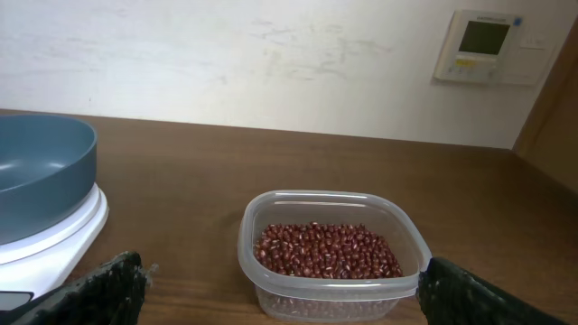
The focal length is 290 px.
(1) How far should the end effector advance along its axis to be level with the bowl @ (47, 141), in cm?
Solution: 24.7
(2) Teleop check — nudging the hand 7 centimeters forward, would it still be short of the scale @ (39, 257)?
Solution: Yes
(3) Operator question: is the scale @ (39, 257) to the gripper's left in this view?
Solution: Yes
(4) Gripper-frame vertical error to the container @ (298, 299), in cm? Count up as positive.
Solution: -12.3
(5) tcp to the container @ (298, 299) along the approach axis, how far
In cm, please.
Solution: 9.3
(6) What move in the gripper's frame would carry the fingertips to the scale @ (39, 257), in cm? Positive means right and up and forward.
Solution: -22.4, -11.6, 12.9
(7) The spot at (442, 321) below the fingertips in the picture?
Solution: Yes
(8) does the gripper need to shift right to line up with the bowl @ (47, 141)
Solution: No
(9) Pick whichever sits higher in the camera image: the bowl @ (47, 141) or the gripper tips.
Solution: The bowl @ (47, 141)
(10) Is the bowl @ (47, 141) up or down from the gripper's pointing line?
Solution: down
